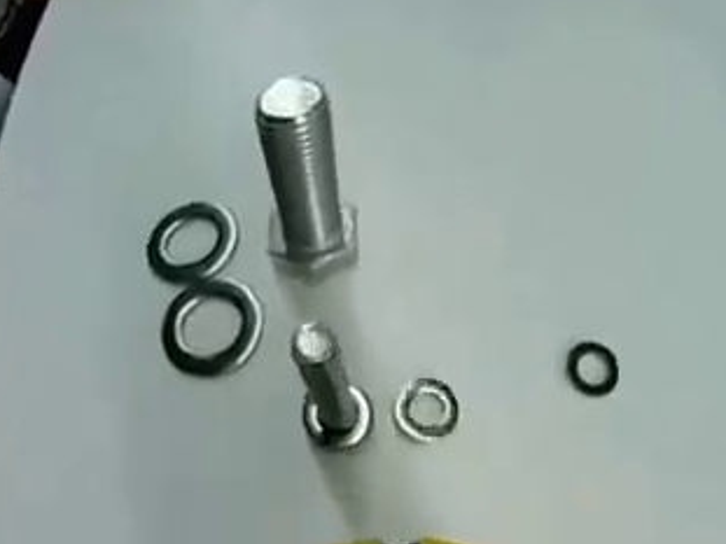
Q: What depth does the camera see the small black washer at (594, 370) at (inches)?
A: 6.0in.
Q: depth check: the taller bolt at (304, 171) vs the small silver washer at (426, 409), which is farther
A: That would be the small silver washer.
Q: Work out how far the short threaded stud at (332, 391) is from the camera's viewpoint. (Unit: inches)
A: Looks like 4.2in.
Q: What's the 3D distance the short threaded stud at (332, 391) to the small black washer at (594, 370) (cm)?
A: I get 9.4cm.
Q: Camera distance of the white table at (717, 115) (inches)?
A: Looks like 8.5in.
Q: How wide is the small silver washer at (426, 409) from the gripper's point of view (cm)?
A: Around 2.0cm, I'd say.
